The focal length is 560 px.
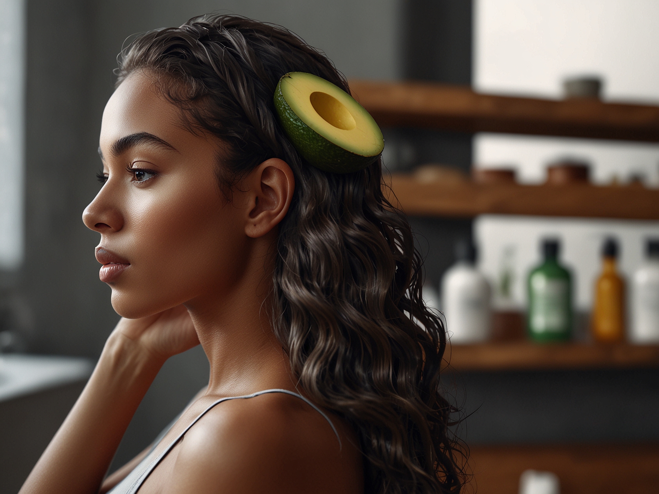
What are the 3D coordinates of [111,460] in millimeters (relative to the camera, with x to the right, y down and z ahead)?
(-303, 297, 775)

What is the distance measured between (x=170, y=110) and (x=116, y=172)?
0.08 meters

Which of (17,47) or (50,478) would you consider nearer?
(50,478)

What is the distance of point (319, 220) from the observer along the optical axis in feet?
1.85

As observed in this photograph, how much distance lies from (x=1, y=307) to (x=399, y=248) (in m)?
1.39

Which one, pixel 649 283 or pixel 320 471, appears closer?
pixel 320 471

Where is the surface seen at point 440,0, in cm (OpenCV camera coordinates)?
(33, -74, 167)

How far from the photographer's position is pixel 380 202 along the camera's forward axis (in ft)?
2.02

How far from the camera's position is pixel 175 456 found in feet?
1.76

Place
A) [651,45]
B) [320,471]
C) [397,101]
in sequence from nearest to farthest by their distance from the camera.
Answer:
[320,471] → [397,101] → [651,45]

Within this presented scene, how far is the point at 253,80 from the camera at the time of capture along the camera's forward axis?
0.56 metres

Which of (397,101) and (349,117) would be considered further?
(397,101)

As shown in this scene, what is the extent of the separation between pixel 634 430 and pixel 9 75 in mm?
2206

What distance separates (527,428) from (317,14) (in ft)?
4.68

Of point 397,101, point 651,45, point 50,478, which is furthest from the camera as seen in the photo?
point 651,45

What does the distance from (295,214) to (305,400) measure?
7.3 inches

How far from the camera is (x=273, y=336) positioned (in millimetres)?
594

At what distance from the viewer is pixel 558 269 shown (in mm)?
1466

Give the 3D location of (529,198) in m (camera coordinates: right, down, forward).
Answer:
(0.54, -0.13, 1.52)

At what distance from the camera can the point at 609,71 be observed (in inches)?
69.7

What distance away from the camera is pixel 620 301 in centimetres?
155

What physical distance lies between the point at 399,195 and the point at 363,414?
3.27ft

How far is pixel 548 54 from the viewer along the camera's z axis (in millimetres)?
1718
